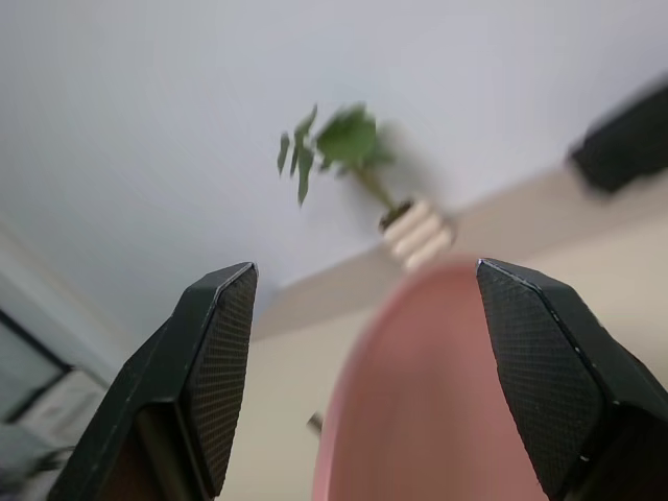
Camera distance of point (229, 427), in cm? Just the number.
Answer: 7.7
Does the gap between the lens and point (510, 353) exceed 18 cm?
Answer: No.
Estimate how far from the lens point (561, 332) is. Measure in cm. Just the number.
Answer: 6.7
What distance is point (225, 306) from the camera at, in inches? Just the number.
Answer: 3.0
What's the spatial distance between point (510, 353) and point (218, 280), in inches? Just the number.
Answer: 2.4
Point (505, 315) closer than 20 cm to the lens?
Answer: Yes.
